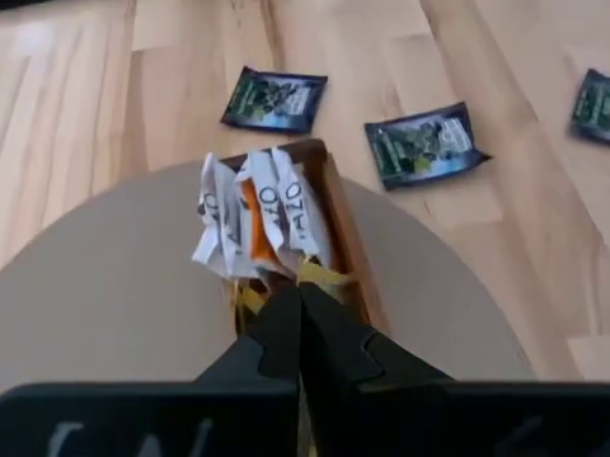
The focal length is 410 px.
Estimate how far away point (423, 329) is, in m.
0.24
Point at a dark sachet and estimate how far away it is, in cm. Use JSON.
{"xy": [423, 145], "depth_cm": 29.6}
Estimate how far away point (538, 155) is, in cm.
28.5
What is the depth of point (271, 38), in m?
0.38
